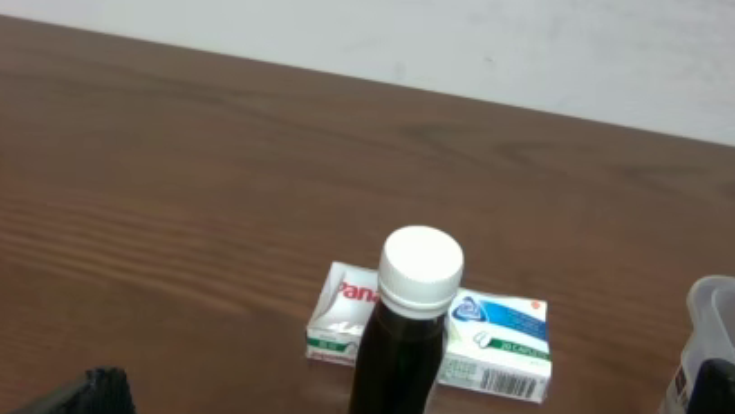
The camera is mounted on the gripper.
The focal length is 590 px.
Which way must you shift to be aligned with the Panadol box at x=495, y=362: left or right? right
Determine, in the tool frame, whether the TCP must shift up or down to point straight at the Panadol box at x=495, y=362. down
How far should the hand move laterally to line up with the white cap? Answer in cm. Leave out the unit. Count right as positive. 0.9
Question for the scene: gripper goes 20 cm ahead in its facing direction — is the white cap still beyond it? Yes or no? No.
